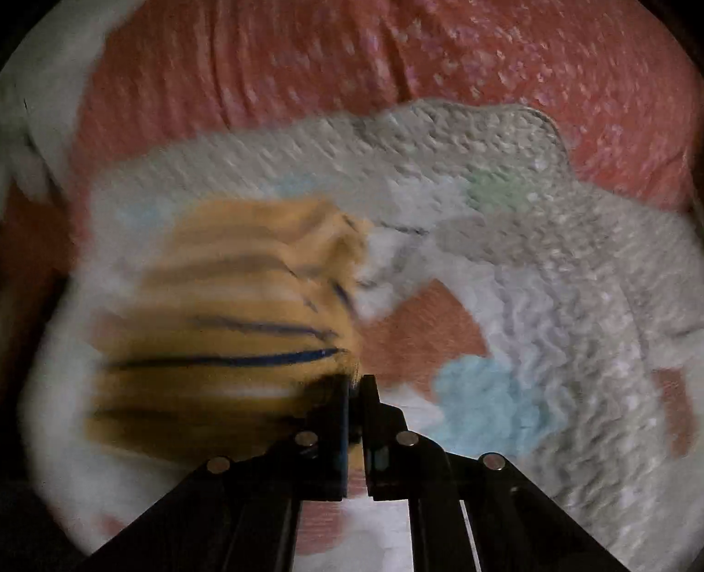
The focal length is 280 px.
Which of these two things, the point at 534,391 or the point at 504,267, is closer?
the point at 534,391

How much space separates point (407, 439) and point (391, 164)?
1.060ft

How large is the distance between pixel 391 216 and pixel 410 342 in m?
0.16

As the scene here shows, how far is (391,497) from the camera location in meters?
0.06

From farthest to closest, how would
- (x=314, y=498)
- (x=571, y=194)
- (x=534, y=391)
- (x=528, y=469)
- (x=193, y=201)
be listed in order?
(x=193, y=201)
(x=571, y=194)
(x=534, y=391)
(x=528, y=469)
(x=314, y=498)

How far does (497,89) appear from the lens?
255 mm

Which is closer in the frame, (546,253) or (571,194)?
(546,253)

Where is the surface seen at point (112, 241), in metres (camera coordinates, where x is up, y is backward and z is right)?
(0.087, -0.359, -0.420)

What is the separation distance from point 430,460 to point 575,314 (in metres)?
0.19

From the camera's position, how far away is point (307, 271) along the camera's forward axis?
0.17m

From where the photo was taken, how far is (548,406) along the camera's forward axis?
145 mm

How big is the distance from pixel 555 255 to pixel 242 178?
387mm

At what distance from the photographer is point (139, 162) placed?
1.136ft

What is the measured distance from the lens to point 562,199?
0.869 ft

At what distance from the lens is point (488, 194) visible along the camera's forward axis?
294mm

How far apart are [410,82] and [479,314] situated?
0.28m

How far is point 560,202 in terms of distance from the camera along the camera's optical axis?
0.866ft

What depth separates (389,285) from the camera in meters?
0.24

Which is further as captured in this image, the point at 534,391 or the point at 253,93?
the point at 253,93

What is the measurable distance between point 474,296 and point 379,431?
16.1 cm

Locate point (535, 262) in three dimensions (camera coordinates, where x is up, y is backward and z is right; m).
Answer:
(0.025, -0.224, 0.172)

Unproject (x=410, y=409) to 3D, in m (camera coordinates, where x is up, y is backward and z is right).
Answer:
(-0.078, -0.165, 0.038)

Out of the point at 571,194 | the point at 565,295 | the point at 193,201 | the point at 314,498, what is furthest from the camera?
the point at 193,201
